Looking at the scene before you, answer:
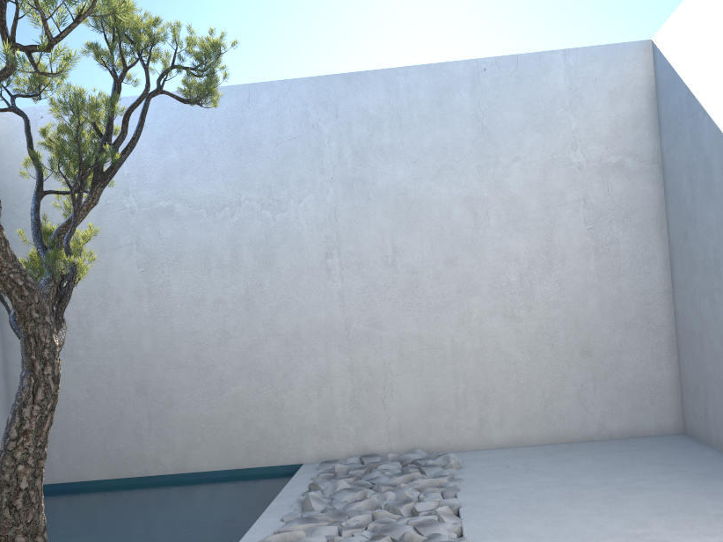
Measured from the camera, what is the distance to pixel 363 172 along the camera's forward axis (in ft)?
18.4

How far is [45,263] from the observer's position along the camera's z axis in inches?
118

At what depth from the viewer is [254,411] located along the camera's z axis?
5586 millimetres

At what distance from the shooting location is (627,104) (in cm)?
549

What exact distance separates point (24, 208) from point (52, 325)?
3352 millimetres

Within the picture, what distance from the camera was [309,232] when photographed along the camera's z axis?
5626 mm

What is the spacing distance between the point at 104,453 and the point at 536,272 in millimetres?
3392

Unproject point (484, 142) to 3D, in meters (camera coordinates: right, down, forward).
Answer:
(0.87, -0.90, 5.56)

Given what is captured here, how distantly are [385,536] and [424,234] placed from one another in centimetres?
261

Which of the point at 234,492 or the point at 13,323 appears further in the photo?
the point at 234,492

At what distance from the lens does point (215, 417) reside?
561cm

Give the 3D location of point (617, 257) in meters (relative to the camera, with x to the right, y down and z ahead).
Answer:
(1.79, -0.10, 5.44)

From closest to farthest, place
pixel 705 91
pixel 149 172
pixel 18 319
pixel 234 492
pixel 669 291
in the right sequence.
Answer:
pixel 18 319, pixel 705 91, pixel 234 492, pixel 669 291, pixel 149 172

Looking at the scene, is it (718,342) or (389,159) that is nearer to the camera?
(718,342)

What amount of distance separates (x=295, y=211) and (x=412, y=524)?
274 cm

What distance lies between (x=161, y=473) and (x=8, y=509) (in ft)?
10.3

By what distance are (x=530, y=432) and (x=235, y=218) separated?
261 centimetres

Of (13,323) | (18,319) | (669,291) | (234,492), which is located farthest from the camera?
(669,291)

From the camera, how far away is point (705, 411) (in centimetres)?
487

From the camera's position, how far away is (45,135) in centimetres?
323

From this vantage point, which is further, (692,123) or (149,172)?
(149,172)

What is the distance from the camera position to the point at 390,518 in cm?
368

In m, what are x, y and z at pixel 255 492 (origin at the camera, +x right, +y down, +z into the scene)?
(-0.68, 1.42, 4.93)
